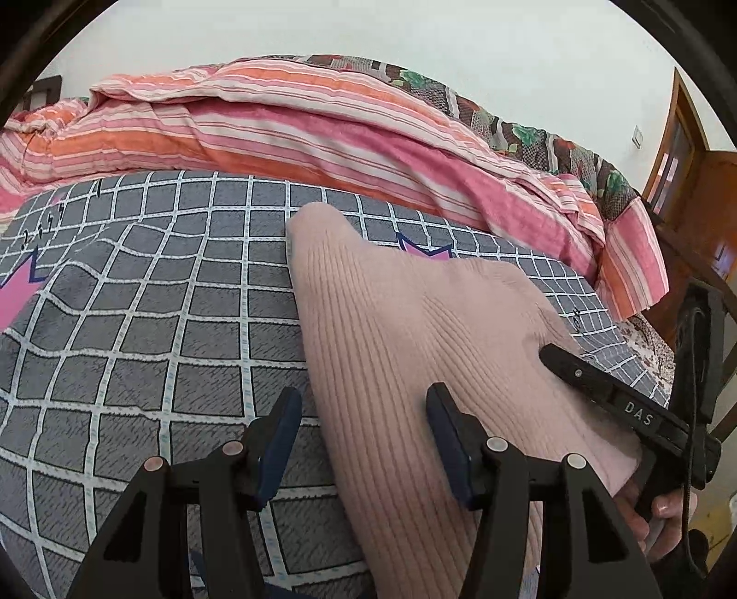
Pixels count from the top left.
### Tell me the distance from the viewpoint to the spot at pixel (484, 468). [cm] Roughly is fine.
It's roughly 7 cm from the lens.

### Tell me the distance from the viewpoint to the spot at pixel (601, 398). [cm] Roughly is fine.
It's roughly 12 cm from the lens.

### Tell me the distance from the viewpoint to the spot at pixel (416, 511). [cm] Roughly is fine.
It's roughly 8 cm from the lens.

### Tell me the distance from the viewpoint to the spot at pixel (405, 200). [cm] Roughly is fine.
It's roughly 38 cm from the lens.

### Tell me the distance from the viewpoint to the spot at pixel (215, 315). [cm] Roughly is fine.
It's roughly 17 cm from the lens.

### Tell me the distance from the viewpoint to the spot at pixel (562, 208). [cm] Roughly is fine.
It's roughly 42 cm from the lens.

